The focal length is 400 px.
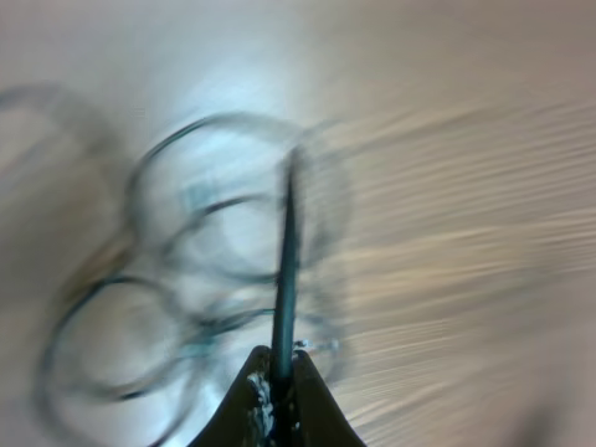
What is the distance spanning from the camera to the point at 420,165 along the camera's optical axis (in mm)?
347

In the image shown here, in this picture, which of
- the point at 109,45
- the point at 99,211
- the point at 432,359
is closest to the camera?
the point at 109,45

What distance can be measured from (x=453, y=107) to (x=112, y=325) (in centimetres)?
33.0

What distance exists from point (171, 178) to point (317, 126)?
118 mm

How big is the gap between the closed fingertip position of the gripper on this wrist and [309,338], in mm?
269

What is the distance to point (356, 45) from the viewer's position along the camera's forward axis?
311mm

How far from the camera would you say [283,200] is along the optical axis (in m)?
0.32

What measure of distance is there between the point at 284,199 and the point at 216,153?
0.06 meters

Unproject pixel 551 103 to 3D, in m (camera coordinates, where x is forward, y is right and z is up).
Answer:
(0.367, 0.228, 0.108)

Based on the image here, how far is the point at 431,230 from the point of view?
1.191ft

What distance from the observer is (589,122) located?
382 mm

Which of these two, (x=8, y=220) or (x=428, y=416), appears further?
(x=428, y=416)

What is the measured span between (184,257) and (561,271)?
36.9 cm

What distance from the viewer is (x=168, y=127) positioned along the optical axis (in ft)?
0.95

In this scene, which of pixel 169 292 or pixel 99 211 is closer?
pixel 99 211

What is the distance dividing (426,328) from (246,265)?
18.6cm

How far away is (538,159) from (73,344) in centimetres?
42.8

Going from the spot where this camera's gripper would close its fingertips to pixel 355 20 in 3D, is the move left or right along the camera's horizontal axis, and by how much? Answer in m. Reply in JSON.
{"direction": "right", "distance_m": 0.048}

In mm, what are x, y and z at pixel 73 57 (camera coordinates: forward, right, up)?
(264, -151, 112)

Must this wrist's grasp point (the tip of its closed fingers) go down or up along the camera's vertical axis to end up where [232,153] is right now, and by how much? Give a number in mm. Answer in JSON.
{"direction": "up", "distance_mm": 87}

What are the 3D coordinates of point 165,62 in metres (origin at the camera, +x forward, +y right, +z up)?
(0.279, -0.093, 0.113)

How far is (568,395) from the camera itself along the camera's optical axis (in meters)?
0.45

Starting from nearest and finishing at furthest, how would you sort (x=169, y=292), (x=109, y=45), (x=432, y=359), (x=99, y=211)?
(x=109, y=45), (x=99, y=211), (x=169, y=292), (x=432, y=359)

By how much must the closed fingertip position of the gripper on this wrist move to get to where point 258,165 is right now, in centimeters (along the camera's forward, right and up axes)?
(21.6, -2.6, 7.9)

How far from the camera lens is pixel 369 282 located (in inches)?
14.10

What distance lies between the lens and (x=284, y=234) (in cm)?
32.8

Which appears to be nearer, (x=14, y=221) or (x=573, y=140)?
(x=14, y=221)
